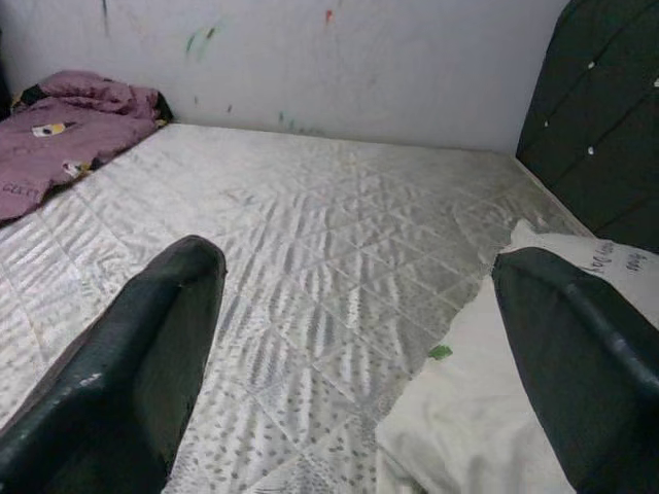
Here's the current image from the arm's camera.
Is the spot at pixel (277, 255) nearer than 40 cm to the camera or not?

Nope

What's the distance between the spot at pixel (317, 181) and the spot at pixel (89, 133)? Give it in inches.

27.7 in

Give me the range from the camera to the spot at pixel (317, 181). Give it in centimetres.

113.9 cm

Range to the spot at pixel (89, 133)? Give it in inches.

48.8 in

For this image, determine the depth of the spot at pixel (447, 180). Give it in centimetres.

121.5 cm

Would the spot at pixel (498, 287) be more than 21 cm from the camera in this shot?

Nope

